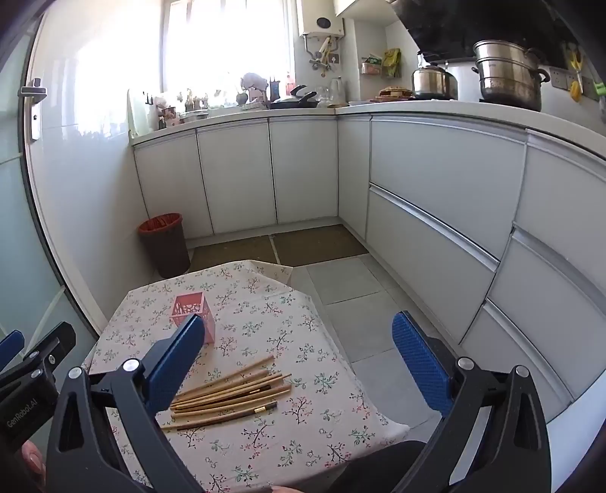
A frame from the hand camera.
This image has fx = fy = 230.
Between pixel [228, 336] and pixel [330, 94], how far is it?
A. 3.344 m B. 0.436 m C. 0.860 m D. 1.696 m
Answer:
D
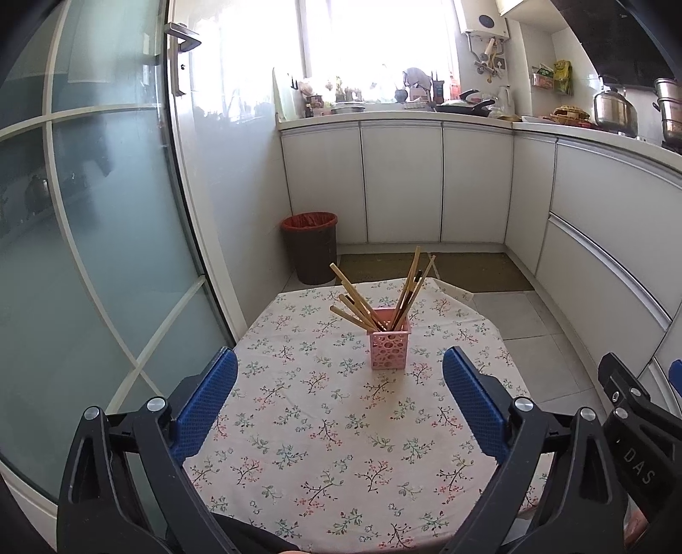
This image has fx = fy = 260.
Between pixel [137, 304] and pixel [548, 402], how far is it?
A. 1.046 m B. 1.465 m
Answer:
A
